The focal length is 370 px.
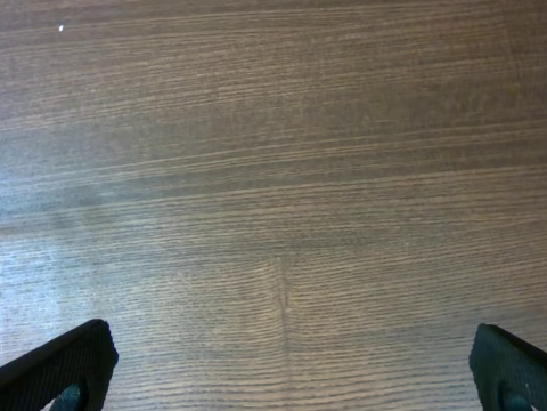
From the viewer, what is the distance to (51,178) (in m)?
0.247

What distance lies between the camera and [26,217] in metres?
0.244

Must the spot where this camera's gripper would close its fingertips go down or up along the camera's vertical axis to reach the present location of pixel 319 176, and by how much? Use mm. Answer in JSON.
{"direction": "up", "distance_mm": 53}

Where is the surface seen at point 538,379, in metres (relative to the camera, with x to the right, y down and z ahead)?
(0.051, 0.033, 0.067)

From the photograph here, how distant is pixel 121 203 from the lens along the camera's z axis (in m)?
0.241

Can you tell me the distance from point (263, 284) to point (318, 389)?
0.068m

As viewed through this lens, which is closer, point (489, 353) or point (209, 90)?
point (489, 353)

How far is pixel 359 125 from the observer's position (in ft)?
0.778

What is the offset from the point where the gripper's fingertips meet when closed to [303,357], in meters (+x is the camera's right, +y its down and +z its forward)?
(0.013, 0.054, 0.120)

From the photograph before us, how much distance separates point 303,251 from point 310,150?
0.065 meters

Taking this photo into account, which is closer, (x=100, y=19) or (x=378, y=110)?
(x=378, y=110)

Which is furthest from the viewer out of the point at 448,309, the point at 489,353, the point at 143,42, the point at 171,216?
the point at 143,42

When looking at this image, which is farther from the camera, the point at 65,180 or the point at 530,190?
the point at 65,180

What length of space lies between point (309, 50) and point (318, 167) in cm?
8.2

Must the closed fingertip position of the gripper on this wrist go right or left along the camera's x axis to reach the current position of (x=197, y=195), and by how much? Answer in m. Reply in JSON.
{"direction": "left", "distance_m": 0.052}

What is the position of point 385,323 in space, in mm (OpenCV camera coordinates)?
(66, 70, 215)

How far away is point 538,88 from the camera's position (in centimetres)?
23.2

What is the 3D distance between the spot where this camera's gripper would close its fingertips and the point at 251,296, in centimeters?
13.2

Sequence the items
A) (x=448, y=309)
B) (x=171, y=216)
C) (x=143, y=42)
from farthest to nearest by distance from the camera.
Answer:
(x=143, y=42) → (x=171, y=216) → (x=448, y=309)

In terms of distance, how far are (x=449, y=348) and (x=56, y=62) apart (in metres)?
0.317

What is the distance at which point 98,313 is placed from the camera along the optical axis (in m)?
0.230

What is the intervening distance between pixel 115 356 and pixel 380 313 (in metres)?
0.158

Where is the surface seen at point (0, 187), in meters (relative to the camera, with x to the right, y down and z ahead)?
(-0.178, -0.012, 0.249)

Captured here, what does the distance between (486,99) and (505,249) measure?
0.097m

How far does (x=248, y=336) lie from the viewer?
0.722ft

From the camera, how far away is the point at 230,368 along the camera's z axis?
0.218 metres

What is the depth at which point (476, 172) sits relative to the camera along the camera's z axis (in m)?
0.226
